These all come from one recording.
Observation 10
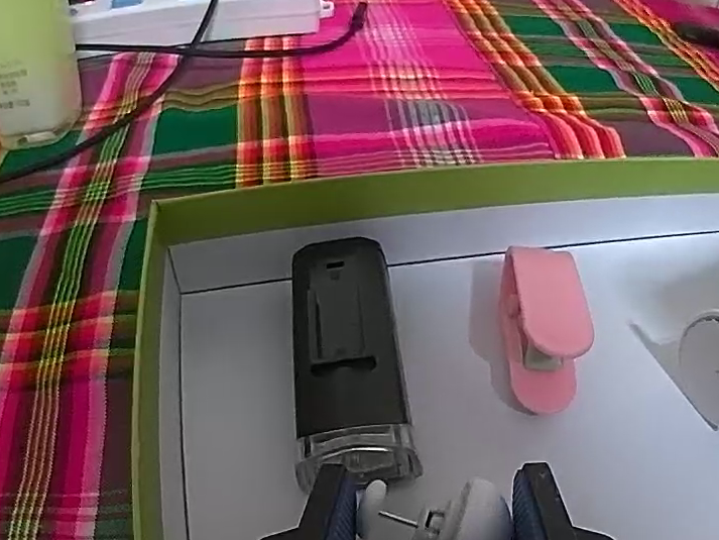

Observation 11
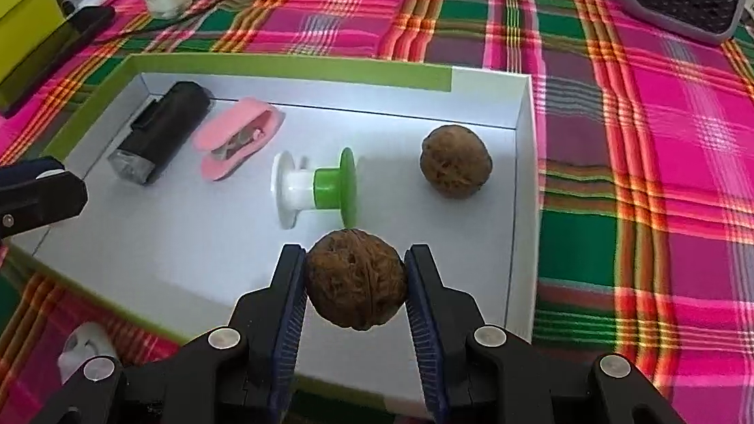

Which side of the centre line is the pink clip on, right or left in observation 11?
left
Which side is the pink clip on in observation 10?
right
